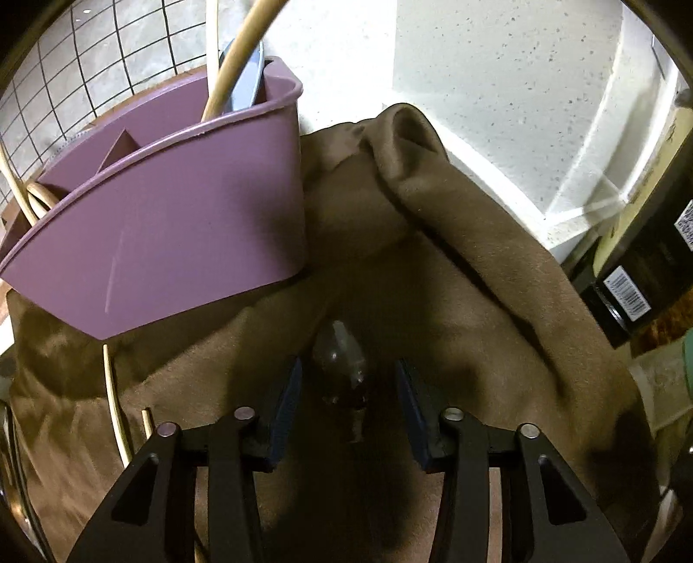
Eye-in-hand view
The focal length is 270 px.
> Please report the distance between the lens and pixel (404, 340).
12.4 centimetres
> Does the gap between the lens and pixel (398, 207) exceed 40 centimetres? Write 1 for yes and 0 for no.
0
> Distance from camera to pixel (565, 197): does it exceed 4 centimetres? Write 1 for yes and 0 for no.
1
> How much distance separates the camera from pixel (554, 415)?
9.7 centimetres
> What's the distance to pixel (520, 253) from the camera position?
10.3 centimetres
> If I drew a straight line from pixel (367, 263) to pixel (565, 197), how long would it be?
11.5 centimetres
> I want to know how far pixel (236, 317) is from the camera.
13.2 centimetres
